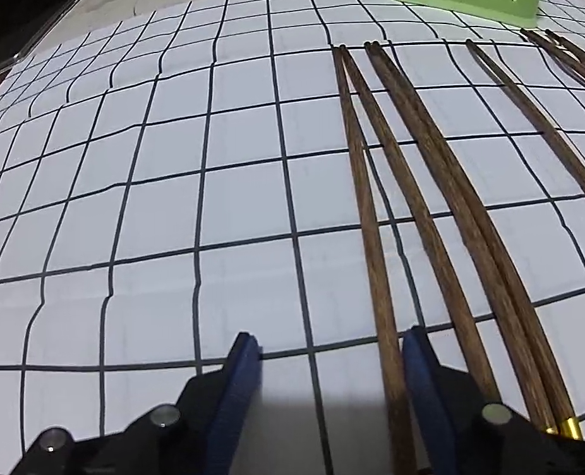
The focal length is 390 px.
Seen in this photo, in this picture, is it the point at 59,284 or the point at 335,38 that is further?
the point at 335,38

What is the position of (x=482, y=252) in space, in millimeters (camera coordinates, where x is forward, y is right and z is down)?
(138, 73, 6)

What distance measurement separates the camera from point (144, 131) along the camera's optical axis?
21.0 centimetres

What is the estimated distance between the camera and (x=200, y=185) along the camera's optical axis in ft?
0.585

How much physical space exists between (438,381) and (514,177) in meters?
0.122

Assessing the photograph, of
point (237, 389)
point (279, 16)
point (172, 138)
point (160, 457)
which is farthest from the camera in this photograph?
point (279, 16)

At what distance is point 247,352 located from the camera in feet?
0.378

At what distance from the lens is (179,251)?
0.515 ft

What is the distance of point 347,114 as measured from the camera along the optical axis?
19.6cm

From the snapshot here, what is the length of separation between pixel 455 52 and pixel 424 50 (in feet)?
0.076

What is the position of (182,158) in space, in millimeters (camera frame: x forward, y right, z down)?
(191, -56, -40)

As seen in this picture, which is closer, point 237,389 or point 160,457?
point 160,457

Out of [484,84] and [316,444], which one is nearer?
[316,444]

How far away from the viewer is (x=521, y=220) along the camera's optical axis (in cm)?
14.8

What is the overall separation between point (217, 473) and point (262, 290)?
0.079 meters

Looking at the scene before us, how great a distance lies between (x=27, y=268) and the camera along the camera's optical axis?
0.162 m

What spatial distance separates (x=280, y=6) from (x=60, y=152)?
22.2cm

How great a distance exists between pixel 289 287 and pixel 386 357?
0.043 metres

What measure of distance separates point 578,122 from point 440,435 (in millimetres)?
214

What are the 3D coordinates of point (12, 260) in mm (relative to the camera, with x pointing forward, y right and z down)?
(166, -148, 11)

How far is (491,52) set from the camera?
9.10 inches

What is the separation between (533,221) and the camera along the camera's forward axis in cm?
14.7

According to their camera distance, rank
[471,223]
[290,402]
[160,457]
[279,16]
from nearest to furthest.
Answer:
1. [160,457]
2. [290,402]
3. [471,223]
4. [279,16]
